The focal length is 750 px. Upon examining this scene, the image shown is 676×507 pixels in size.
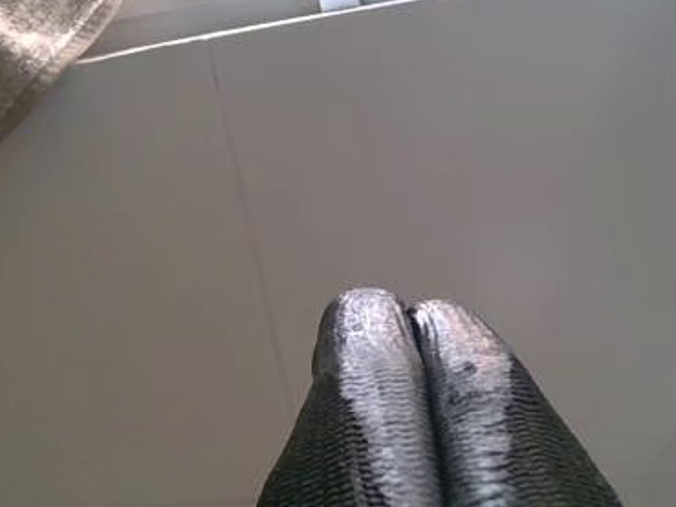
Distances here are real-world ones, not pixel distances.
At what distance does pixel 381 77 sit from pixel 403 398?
254mm

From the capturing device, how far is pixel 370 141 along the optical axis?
318mm

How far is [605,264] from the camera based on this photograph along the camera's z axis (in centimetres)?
32.4

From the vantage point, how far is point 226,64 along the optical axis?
12.32 inches

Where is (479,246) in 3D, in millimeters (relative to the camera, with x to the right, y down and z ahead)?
(62, -3, 327)

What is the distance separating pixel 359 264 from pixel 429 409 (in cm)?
26.7

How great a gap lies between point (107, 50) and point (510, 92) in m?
0.210

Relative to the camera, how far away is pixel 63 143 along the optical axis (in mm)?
332

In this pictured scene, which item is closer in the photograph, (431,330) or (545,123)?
(431,330)

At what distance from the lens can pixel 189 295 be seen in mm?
354

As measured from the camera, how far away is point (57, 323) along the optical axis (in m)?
0.368

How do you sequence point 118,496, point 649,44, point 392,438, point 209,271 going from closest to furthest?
point 392,438, point 649,44, point 209,271, point 118,496

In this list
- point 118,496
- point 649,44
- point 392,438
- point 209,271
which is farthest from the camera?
point 118,496

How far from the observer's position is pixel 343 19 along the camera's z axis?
0.989 feet

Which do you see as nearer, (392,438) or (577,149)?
(392,438)

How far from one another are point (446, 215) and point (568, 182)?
0.054m

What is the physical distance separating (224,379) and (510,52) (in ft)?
0.668

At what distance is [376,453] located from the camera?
6.3 cm

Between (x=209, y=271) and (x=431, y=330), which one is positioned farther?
(x=209, y=271)

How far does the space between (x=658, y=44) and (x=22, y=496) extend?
39.2cm

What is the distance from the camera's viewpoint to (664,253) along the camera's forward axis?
1.046 feet

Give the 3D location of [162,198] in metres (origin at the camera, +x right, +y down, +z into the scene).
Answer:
(-0.079, -0.025, 0.337)

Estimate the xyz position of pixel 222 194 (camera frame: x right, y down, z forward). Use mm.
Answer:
(-52, -26, 334)
